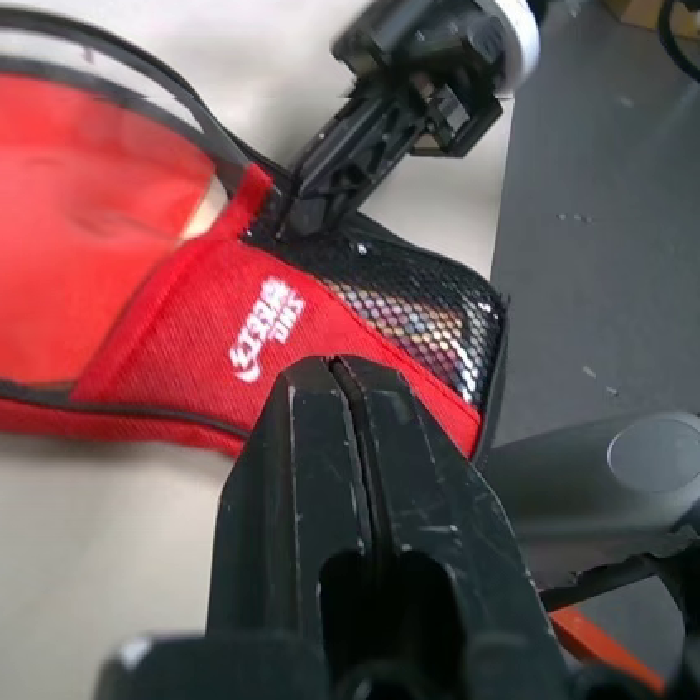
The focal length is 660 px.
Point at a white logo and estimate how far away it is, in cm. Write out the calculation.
Position in the image: (273, 315)
Opposite edges: (246, 321), (283, 342)
Span in the image = √((283 - 246)² + (342 - 321)²) = 43 px
True span ≈ 1.3 cm
Distance from the camera = focal length × true span / span in the image = 660 × 1.3 / 43 = 20.0 cm
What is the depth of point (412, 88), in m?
0.224
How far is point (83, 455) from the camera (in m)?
0.187
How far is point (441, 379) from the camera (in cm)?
21.7
